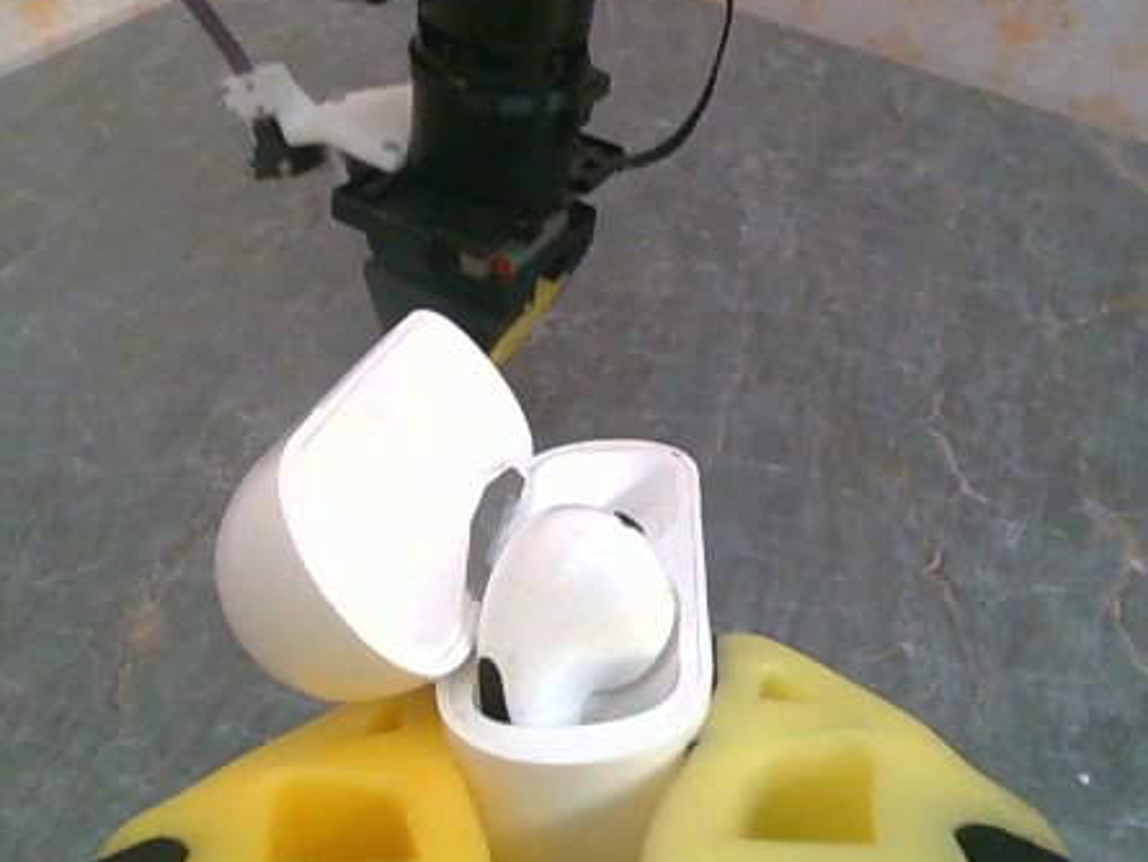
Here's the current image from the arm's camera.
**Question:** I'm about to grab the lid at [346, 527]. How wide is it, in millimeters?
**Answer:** 20mm

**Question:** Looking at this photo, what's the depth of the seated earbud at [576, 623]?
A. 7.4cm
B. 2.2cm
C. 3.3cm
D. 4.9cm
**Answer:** A.

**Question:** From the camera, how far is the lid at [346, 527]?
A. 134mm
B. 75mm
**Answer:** B.

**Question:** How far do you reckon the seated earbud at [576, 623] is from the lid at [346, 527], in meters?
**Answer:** 0.018m

